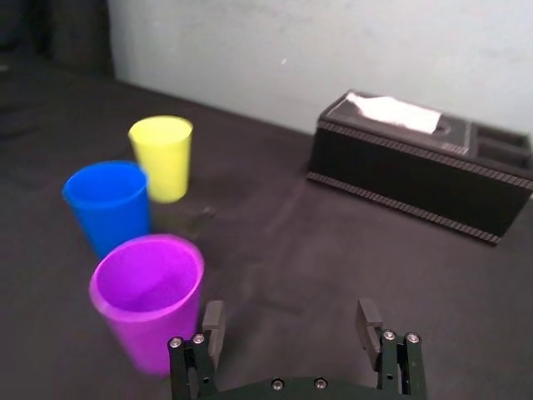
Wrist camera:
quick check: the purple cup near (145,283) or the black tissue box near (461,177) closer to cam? purple cup
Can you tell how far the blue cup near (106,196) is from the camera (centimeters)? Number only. 30.3
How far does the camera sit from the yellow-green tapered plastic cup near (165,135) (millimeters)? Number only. 384
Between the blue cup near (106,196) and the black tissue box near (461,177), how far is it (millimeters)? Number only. 361
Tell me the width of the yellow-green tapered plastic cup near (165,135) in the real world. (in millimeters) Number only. 54
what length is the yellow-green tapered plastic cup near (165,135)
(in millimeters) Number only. 99
